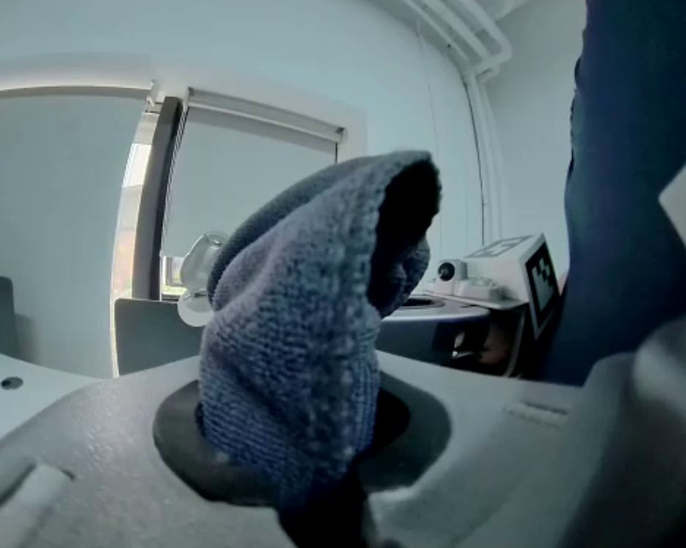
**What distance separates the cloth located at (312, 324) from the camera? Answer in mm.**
~64mm

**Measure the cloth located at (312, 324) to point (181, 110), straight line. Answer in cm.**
~106.9cm

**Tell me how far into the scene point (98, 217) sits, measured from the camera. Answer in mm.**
~449mm

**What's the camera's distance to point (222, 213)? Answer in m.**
~0.740m

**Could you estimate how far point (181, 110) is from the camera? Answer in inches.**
~23.4in

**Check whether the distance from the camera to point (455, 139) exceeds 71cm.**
yes

